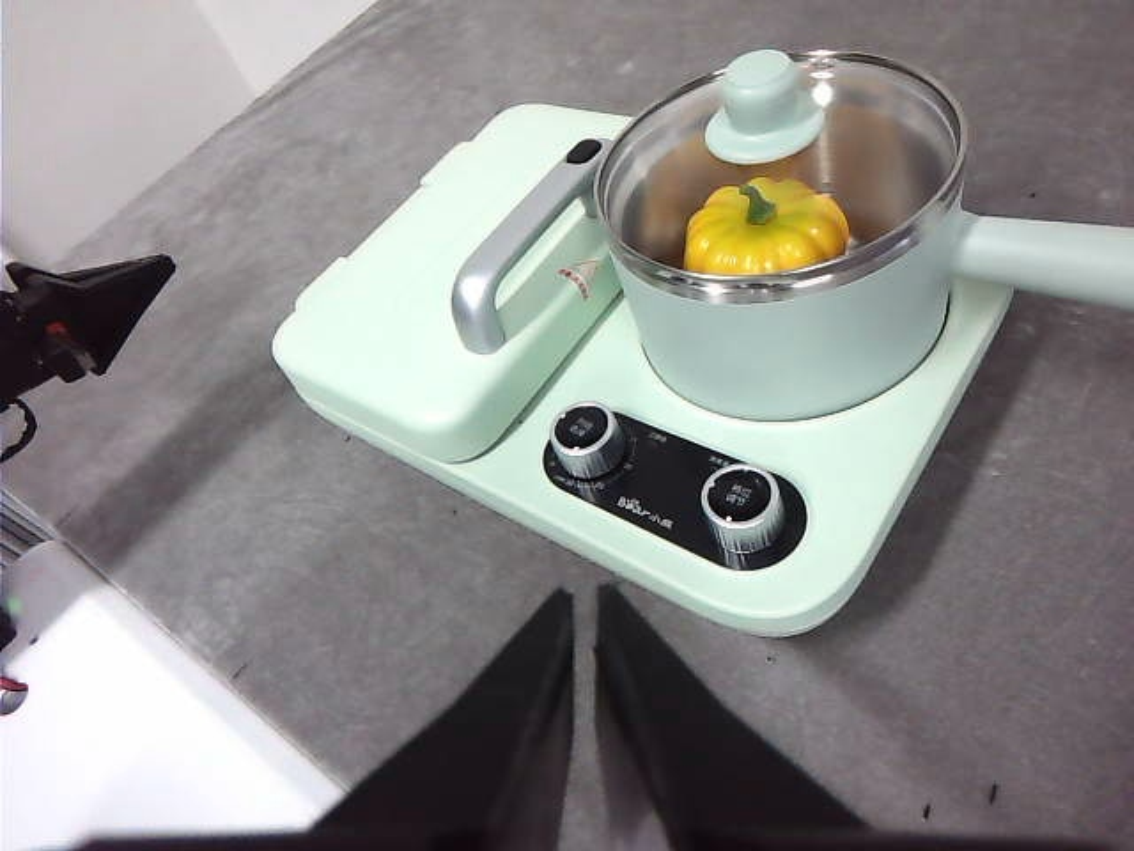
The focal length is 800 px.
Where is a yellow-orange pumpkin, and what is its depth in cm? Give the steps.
Location: (766, 229)
Opposite edges: (686, 230), (845, 219)
Span in pixels = sqrt((845 - 686)^2 + (230 - 219)^2) = 159 px
Real span ≈ 7.5 cm
Distance = focal length * real span / span in pixels = 800 * 7.5 / 159 = 37.7 cm
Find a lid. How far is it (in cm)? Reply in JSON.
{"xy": [780, 144], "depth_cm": 32.7}
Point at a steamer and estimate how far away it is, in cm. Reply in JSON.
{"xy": [798, 327], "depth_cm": 32.4}
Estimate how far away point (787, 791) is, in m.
0.07
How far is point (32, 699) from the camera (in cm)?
46.8
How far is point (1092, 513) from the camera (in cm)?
36.3
